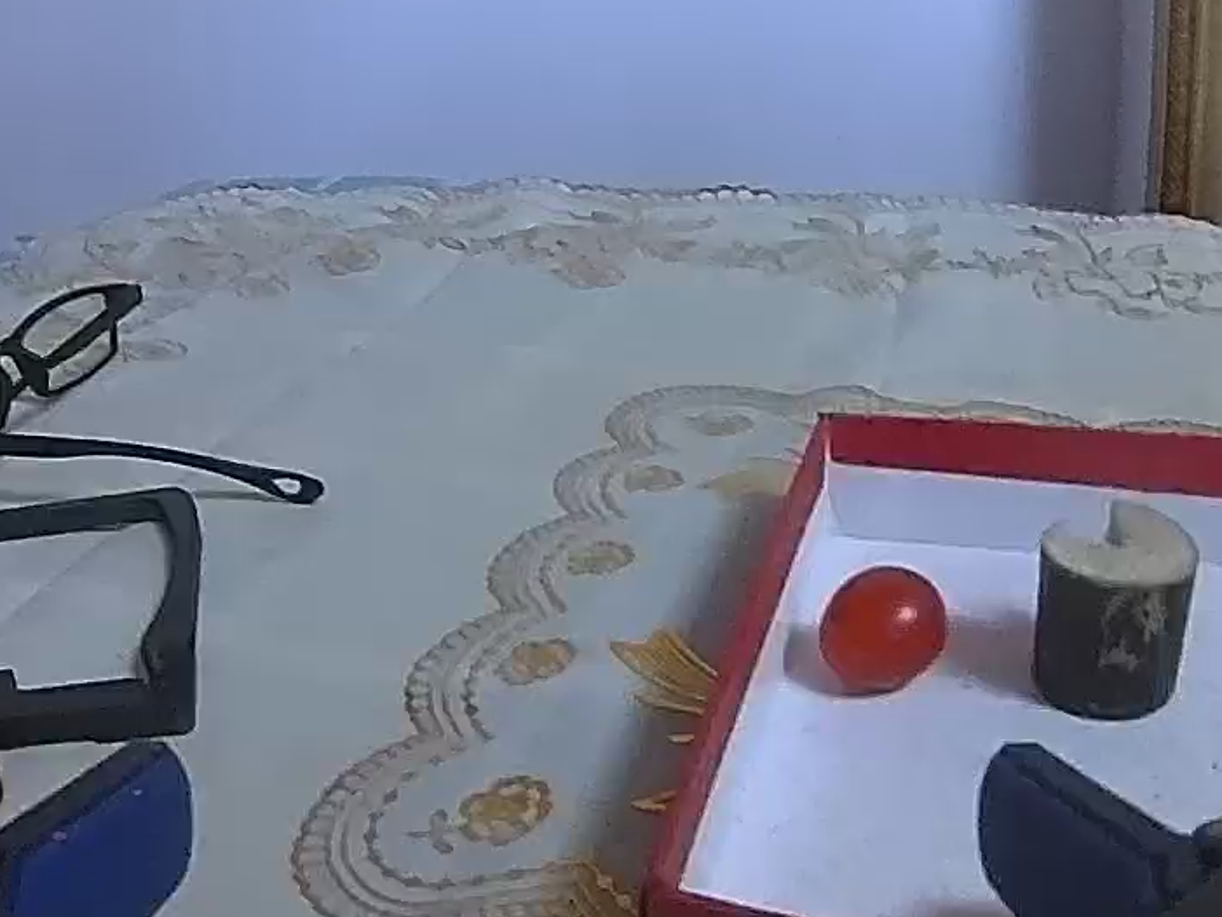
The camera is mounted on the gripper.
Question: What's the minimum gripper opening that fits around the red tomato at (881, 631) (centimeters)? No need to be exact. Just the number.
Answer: 3

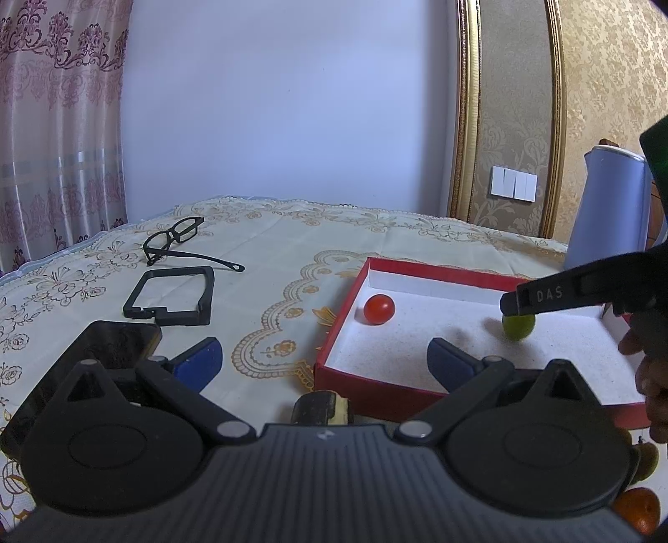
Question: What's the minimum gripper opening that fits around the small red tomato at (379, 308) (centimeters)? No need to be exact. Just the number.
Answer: 3

